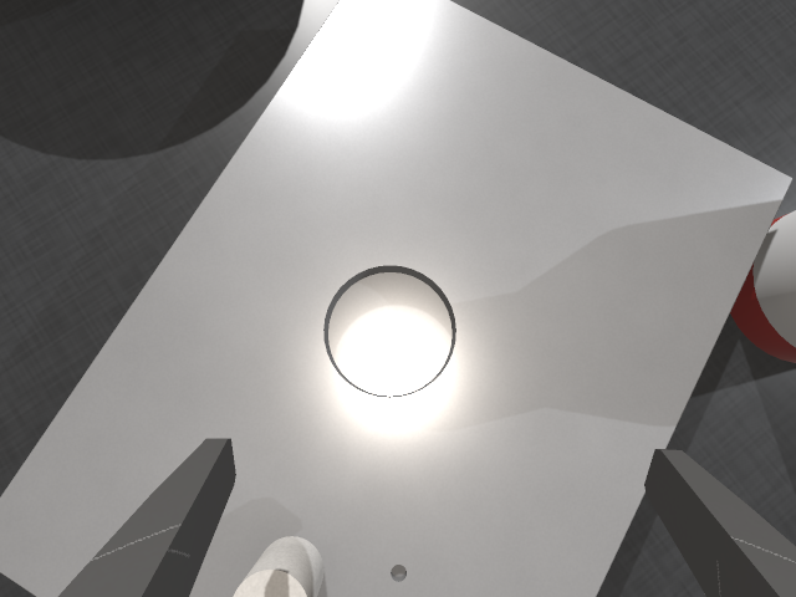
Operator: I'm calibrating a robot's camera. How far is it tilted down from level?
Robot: ~81 deg.
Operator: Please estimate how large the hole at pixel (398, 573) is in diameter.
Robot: ~0.4 cm.
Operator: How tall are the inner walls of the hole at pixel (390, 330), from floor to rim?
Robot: ~1.0 cm.
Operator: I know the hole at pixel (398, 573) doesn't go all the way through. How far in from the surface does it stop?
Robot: ~0.3 cm.
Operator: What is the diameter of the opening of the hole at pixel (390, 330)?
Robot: ~4.0 cm.
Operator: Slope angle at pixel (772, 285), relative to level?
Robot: ~90 deg.
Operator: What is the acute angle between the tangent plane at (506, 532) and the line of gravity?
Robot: ~90 deg.
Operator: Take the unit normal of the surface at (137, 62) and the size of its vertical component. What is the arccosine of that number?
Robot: ~0 deg.
